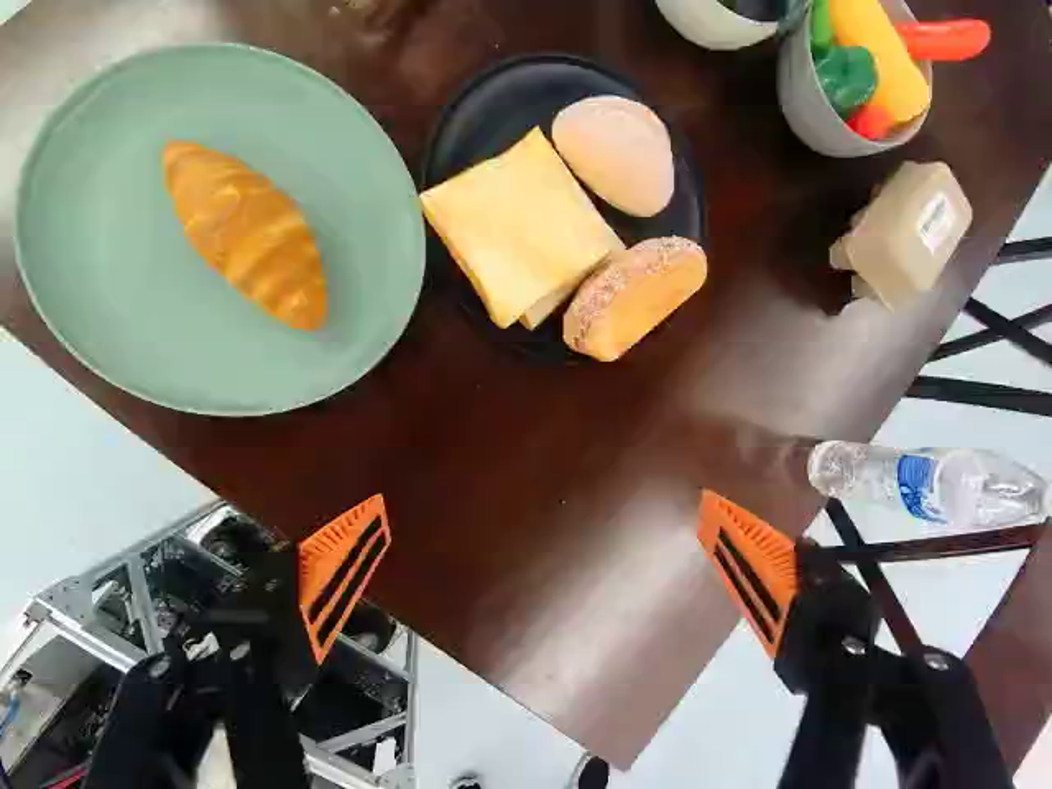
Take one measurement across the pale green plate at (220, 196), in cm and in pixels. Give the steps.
Actual size ≈ 25.7 cm
Edge pixels: (220, 45), (220, 415)
Size in pixels = 415 - 45 = 370 px
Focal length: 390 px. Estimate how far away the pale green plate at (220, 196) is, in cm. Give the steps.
Distance from the camera = focal length · actual size / size in pixels = 390 · 25.7 / 370 = 27.1 cm
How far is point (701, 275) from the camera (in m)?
0.330
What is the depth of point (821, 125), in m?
0.362
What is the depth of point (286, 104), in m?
0.278
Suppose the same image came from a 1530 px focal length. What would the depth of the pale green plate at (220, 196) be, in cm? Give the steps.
Distance from the camera = focal length · actual size / size in pixels = 1530 · 25.7 / 370 = 106.3 cm
